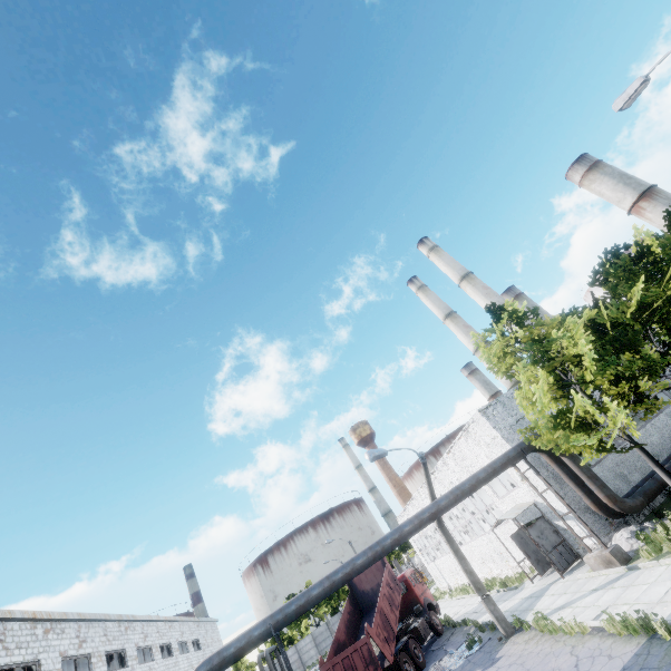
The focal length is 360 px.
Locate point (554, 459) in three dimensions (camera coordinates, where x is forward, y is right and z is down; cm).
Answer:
(1685, 1038, 595)

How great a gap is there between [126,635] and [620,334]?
109ft

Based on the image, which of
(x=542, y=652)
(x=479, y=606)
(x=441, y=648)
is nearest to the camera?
(x=542, y=652)

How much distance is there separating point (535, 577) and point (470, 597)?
8.28 m

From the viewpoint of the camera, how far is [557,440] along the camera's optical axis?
45.3ft

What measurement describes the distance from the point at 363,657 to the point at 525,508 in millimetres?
10302

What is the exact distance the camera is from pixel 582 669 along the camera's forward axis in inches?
360

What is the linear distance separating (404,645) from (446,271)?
126 ft

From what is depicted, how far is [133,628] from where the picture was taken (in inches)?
964

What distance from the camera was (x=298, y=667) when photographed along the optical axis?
5538cm

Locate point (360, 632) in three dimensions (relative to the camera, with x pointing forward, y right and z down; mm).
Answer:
(19753, 1411, 16843)

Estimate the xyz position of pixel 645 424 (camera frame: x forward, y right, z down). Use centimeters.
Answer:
(1959, 1705, 493)

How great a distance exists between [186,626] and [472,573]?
33.7 m

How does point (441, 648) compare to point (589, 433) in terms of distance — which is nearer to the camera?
point (589, 433)

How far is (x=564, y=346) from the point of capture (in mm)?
13057

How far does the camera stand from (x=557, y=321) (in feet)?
47.3

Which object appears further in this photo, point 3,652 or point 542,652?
point 3,652

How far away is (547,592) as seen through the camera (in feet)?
52.5

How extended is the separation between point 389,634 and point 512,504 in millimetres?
9430

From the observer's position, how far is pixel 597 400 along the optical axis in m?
13.3

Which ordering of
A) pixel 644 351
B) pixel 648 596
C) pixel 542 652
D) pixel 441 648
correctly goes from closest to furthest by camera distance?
pixel 648 596, pixel 542 652, pixel 644 351, pixel 441 648

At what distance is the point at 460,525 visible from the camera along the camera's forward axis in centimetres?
2668

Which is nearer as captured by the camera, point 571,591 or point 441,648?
point 571,591
